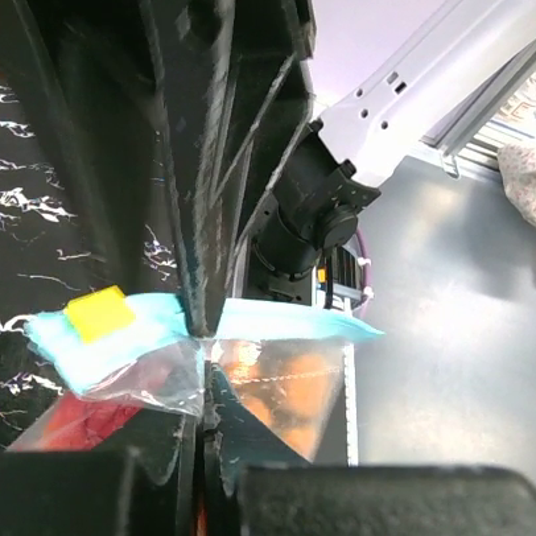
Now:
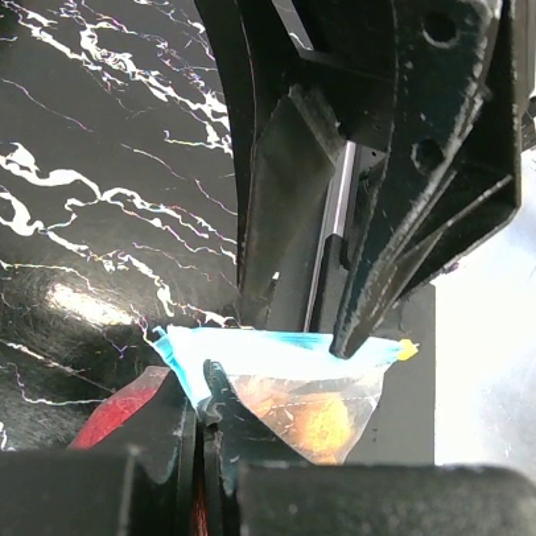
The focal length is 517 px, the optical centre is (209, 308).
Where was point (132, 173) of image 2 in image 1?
[30, 298]
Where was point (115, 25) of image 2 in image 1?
[5, 165]
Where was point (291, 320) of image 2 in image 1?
hidden
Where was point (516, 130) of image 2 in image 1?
moved
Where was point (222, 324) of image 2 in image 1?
hidden
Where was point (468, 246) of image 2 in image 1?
moved
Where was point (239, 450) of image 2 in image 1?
on the gripper
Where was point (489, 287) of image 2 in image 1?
[404, 308]
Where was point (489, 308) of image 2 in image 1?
[405, 330]
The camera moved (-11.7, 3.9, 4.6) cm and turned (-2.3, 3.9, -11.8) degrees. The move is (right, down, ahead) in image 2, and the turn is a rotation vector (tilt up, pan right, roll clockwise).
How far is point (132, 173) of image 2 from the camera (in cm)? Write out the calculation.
In image 1: (30, 298)
Lens distortion: small
Without the rotation = (30, 298) rotated by (2.3, -3.9, 11.8) degrees = (-3, 236)
Parallax in x = -3 - 132 = -135 px
Pixels from centre = -3 - 209 = -212 px
Depth = (focal length * move right - pixels from centre * move ahead) / parallax = (517 * (-11.7) - (-212) * 4.6) / (-135) = (-6048.9 - (-975.2)) / (-135) = -5073.7 / (-135) = 37.6 cm
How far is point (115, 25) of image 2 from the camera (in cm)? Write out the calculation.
In image 1: (5, 165)
Lens distortion: small
Without the rotation = (5, 165) rotated by (2.3, -3.9, 11.8) degrees = (-2, 94)
Parallax in x = -2 - 115 = -117 px
Pixels from centre = -2 - 209 = -211 px
Depth = (focal length * move right - pixels from centre * move ahead) / parallax = (517 * (-11.7) - (-211) * 4.6) / (-117) = (-6048.9 - (-970.6)) / (-117) = -5078.3 / (-117) = 43.4 cm
